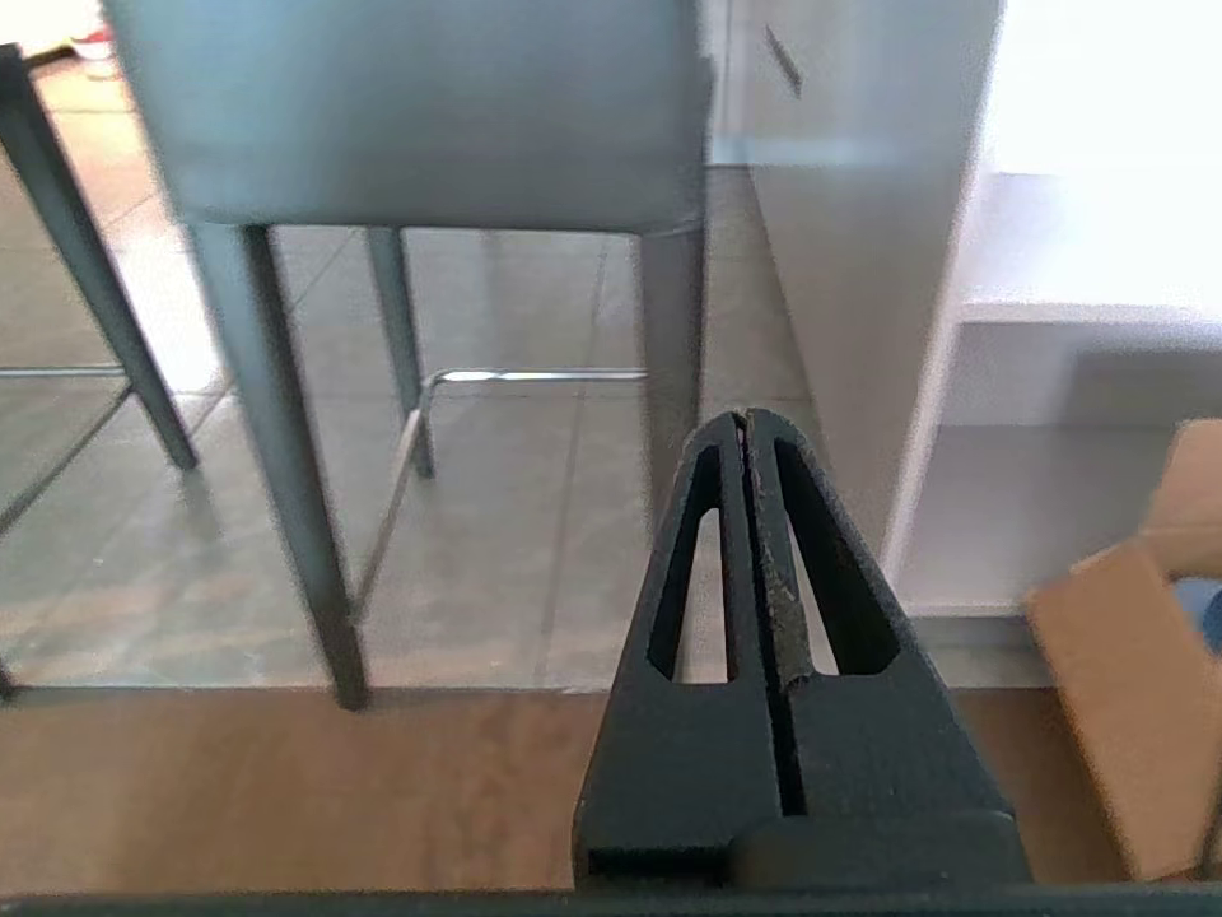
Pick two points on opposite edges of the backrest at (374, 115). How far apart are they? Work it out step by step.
Actual size ≈ 38.1 cm
Edge pixels: (143, 115), (705, 115)
Size in pixels = 705 - 143 = 562 px
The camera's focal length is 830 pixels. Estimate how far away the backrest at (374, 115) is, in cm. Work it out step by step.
Depth = focal length · actual size / size in pixels = 830 · 38.1 / 562 = 56.3 cm
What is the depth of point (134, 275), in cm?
178.5
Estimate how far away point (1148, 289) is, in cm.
68.3
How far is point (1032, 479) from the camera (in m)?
1.049
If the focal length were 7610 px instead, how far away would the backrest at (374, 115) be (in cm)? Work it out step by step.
Depth = focal length · actual size / size in pixels = 7610 · 38.1 / 562 = 515.9 cm
